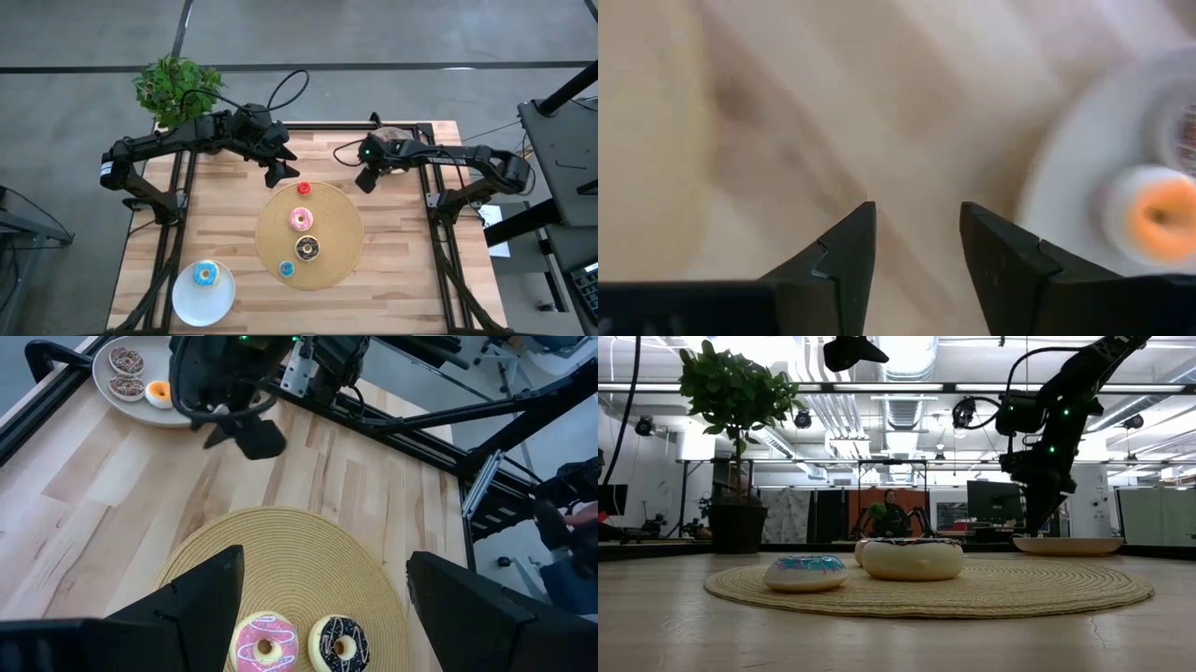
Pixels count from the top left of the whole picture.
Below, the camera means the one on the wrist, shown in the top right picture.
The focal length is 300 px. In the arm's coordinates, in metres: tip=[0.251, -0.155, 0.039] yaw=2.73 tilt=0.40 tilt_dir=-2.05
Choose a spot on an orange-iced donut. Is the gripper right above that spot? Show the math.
Orange-iced donut: pixel (1151, 215)
Going straight down, the gripper lands at: (913, 205)
Offset right in the image ≈ 0.110 m
Offset up in the image ≈ -0.003 m
Image right, in the arm's axes = (cos(yaw), sin(yaw)) = (cos(2.73), sin(2.73)) = (-0.916, 0.400)
Image up, in the arm's axes = (-sin(yaw), cos(yaw)) = (-0.400, -0.916)
Move = offset right · image right + offset up · image up = 0.110 · (-0.916, 0.400) + (-0.003) · (-0.400, -0.916) = (-0.100, 0.047) m
Goal = tip + move = (0.251, -0.155) + (-0.100, 0.047) = (0.151, -0.108) m
Length of the move = √((-0.100)² + 0.047²) = 0.110 m
Lined up (within 0.02 m)? 0.110 ≥ 0.02, so no
